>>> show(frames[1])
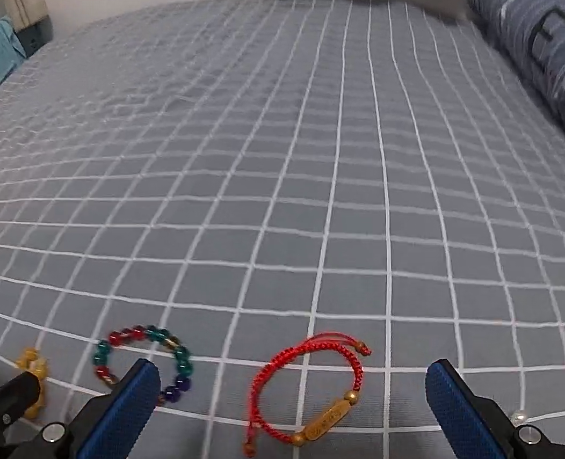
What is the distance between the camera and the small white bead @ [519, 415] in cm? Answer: Approximately 14.4 cm.
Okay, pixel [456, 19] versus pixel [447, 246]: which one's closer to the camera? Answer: Pretty sure it's pixel [447, 246].
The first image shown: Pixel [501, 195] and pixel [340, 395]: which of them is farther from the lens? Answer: Pixel [501, 195] is more distant.
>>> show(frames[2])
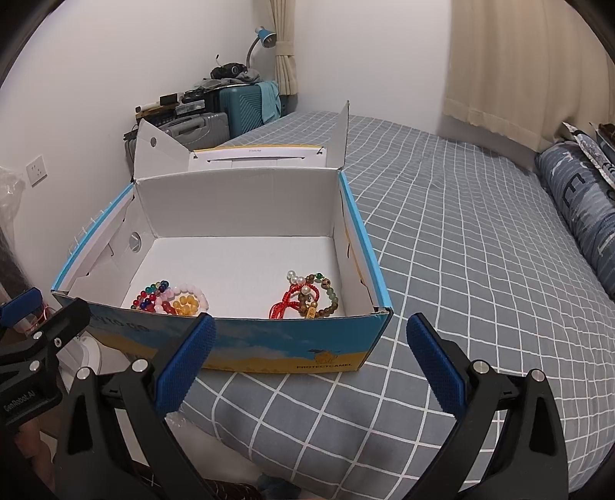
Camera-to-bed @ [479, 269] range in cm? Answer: Around 34.8 cm.
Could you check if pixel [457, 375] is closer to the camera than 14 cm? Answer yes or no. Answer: Yes
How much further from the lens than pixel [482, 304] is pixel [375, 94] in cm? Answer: Approximately 74.9 cm.
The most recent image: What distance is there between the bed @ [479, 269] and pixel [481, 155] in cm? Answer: 87.0 cm or so.
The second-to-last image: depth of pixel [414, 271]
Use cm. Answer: The depth is 23.1 cm.
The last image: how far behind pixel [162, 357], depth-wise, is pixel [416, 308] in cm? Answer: 21.9 cm farther.
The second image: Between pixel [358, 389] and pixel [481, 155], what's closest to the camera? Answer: Pixel [358, 389], I think.
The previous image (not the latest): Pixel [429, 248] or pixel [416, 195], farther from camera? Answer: I'd go with pixel [416, 195].
